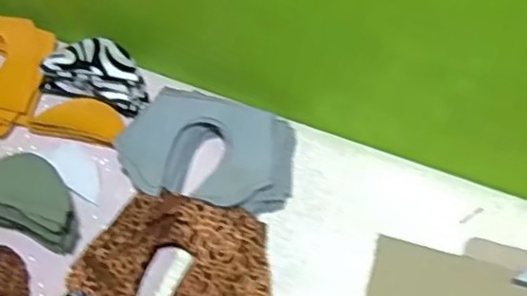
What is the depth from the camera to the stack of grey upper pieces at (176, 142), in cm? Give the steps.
Opposite edges: (116, 140), (293, 174)
Actual size across the view ≈ 17.9 cm
Size in pixels = √((293 - 116)² + (174 - 140)²) = 180 px
Focal length ≈ 650 px
Depth = focal length · actual size / size in pixels = 650 · 17.9 / 180 = 64.6 cm
